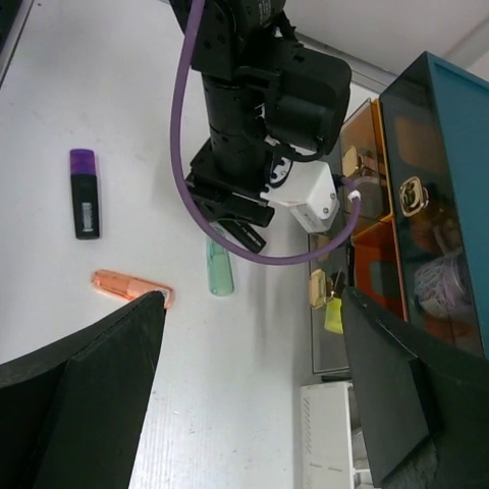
What is the depth value of the black marker? (in millimetres) Answer: 445 millimetres.
Is the black marker small enough across to fit a 36 millimetres opening? Answer: Yes.
